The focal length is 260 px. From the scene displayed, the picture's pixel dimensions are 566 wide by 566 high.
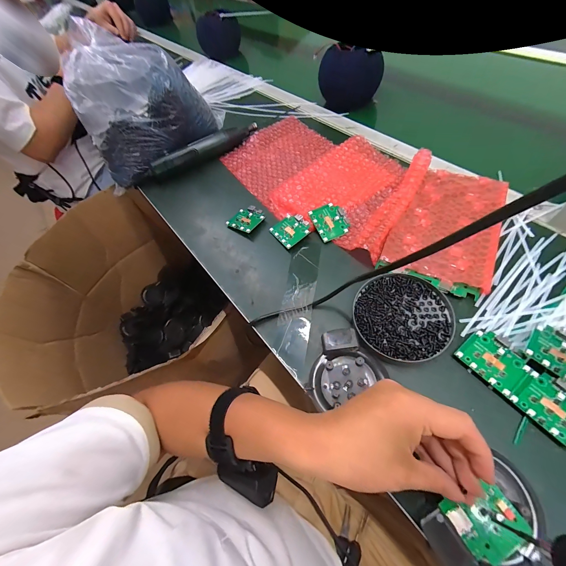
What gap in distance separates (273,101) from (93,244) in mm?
660

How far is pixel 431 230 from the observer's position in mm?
367

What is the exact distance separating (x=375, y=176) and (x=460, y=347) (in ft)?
0.972

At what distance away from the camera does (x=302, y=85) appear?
4.061 ft

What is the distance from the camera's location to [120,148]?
1.673 ft

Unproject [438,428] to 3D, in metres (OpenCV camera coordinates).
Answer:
(0.114, 0.107, 0.189)

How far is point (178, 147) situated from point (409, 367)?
1.893ft

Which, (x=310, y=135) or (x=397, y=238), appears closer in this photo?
(x=397, y=238)

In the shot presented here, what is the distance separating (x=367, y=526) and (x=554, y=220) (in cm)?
50.0

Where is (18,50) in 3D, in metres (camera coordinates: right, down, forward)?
(-0.698, -0.614, 0.680)

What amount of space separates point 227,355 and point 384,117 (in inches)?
27.08

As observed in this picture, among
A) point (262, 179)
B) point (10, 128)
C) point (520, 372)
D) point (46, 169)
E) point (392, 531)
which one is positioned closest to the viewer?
point (520, 372)

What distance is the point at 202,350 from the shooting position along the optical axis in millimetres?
498

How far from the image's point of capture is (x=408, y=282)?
335 mm

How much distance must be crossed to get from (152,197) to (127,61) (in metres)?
0.232

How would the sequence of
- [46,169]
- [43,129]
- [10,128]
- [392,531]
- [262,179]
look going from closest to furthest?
[392,531] < [262,179] < [10,128] < [43,129] < [46,169]

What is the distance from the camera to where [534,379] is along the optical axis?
269 millimetres

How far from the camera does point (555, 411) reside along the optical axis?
0.830ft

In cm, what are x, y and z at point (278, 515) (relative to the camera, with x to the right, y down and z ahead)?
(-0.5, 27.7, 30.7)

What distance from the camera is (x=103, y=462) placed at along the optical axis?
8.82 inches

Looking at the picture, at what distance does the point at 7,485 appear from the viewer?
182 mm

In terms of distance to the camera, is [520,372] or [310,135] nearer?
[520,372]

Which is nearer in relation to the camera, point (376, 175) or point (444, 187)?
point (444, 187)
